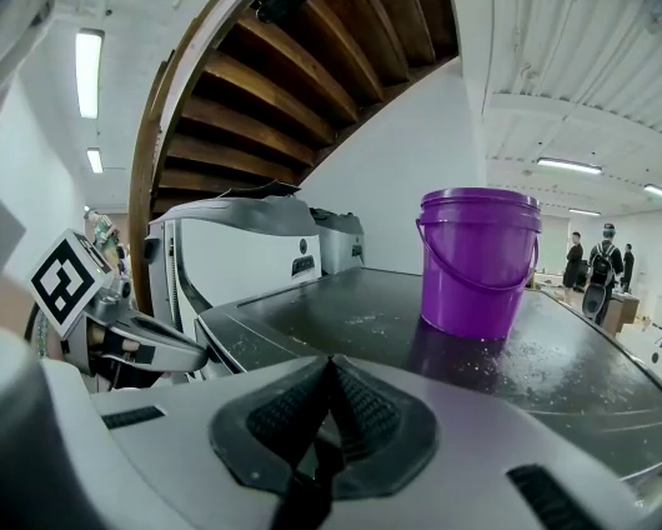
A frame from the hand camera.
Operator: How far back from the lens is the point at (391,185)?
Options: 295 centimeters | 64 centimeters | 138 centimeters
Robot: 138 centimeters
Operator: So how much further back is the point at (336,116) than the point at (229,211), then?
Options: 20 centimeters | 84 centimeters | 41 centimeters
Robot: 84 centimeters
Operator: what is distance of the point at (336,201) to the camera
Options: 26 centimeters | 48 centimeters | 163 centimeters | 88 centimeters
Robot: 163 centimeters
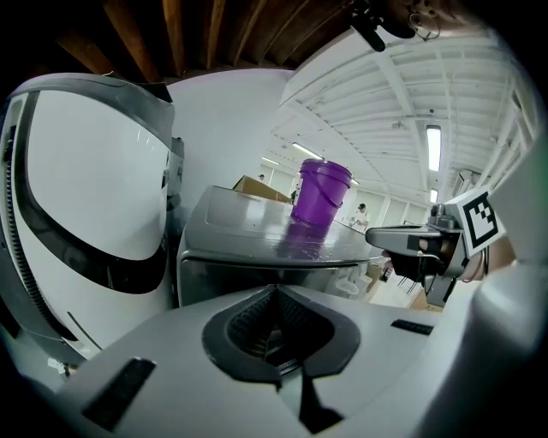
Operator: How far back from the lens is the point at (313,126)?
Options: 240 centimeters | 388 centimeters | 149 centimeters
Robot: 240 centimeters
Operator: So how much further back is the point at (336,126) than the point at (257,245), then?
Options: 421 centimeters | 209 centimeters
Robot: 209 centimeters
Operator: what is distance of the point at (231,224) to the camera
Options: 7 centimeters | 10 centimeters | 16 centimeters
Robot: 16 centimeters
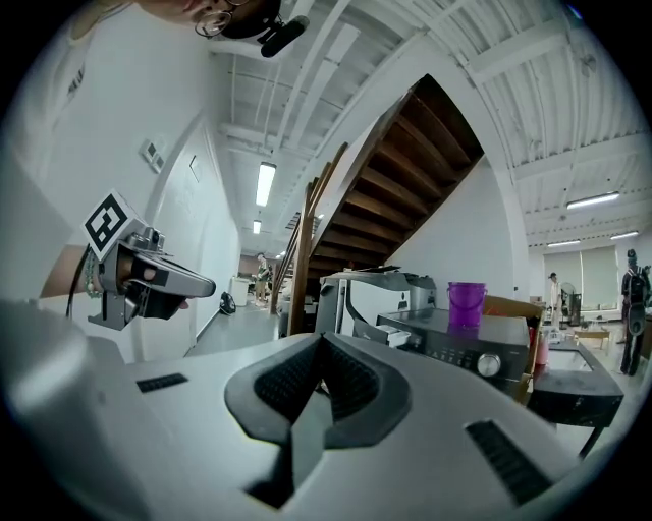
Operator: How far back from the lens is the point at (425,306)?
Options: 134 centimeters | 262 centimeters
Robot: 134 centimeters
Operator: So how much further back is the point at (248,157) than the point at (267,127), then?
Options: 59 centimeters | 39 centimeters
Robot: 59 centimeters
Operator: what is distance of the point at (375,240) to the camera
Options: 433 centimeters | 110 centimeters | 219 centimeters
Robot: 219 centimeters
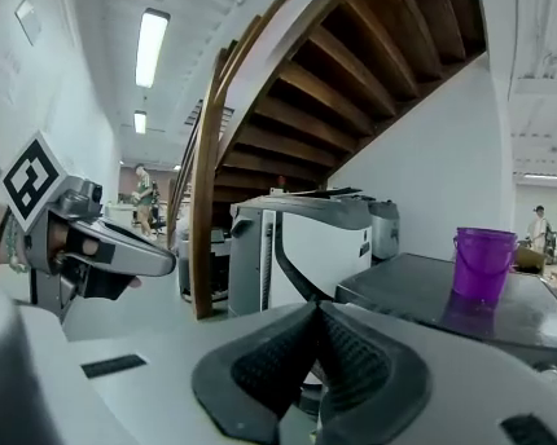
Operator: How far back from the lens is the point at (345,198)?
Options: 52 centimeters | 21 centimeters | 33 centimeters | 83 centimeters
Robot: 83 centimeters
Operator: So how much further back is the point at (419,172) than the point at (337,83), then?
Options: 37 centimeters | 22 centimeters
Robot: 22 centimeters
Operator: what is distance of the point at (402,221) to the camera
Options: 410 centimeters | 669 centimeters | 154 centimeters | 252 centimeters
Robot: 154 centimeters
